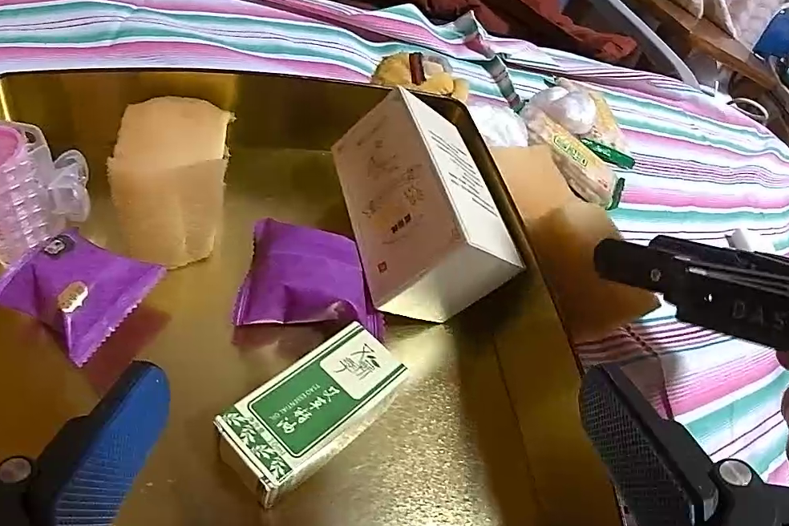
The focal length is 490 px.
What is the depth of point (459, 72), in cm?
41.6
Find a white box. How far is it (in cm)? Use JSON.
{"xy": [423, 204], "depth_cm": 20.2}
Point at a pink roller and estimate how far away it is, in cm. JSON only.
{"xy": [11, 187], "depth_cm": 16.3}
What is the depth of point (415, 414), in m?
0.201
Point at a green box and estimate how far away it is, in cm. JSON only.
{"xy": [313, 413], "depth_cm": 15.7}
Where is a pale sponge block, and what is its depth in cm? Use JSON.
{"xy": [167, 180], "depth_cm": 19.4}
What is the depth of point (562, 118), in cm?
37.1
